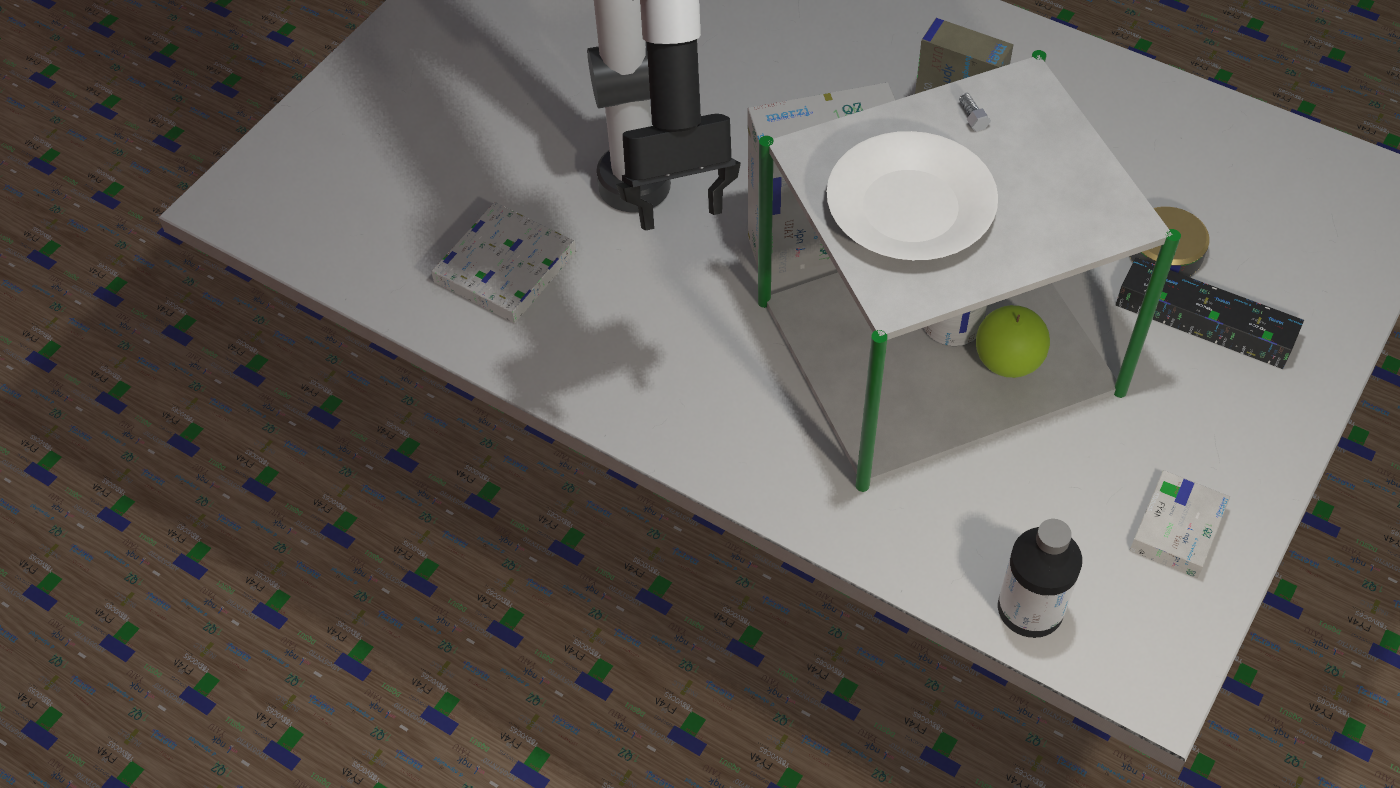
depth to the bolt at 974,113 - 1.57 meters
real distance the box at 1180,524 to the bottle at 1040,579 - 0.21 meters
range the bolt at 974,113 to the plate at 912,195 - 0.11 meters
